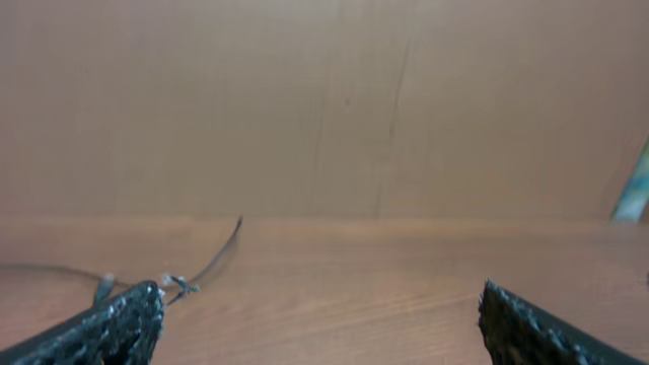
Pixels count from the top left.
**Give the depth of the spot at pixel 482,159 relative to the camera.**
The spot at pixel 482,159 sits about 28.5 inches away.

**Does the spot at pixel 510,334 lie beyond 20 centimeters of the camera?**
No.

